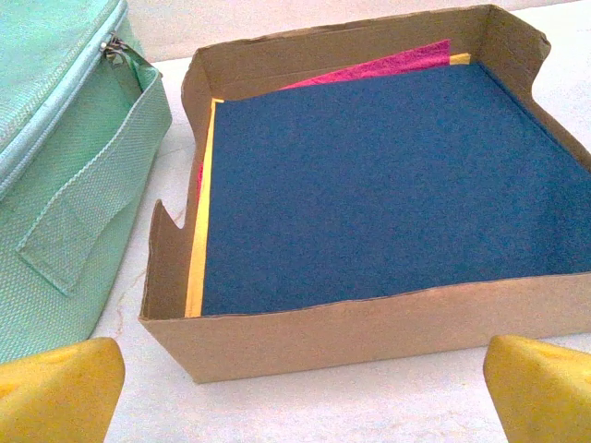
[INFO] axial distance tip to the cardboard tray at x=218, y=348: 2.6 cm.
[INFO] TCP to the bag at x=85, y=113 along tool axis: 11.1 cm.
[INFO] jaw alignment to the bag: Left by 10.5 cm / up by 4.3 cm.
[INFO] the cardboard tray side relative to gripper (left/right): Left.
